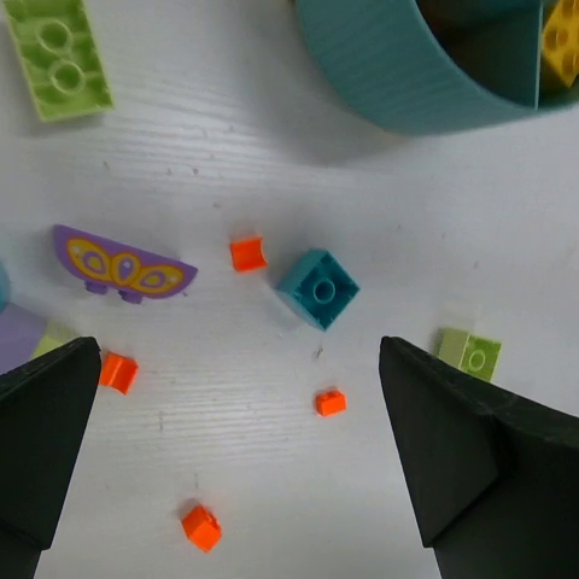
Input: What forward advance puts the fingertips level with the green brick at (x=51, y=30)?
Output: 12.4 cm
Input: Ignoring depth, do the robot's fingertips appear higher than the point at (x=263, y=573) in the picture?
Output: Yes
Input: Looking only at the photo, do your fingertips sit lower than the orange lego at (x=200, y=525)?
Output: No
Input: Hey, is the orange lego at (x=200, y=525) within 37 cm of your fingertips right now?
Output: Yes
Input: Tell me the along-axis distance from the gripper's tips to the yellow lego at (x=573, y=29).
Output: 14.5 cm
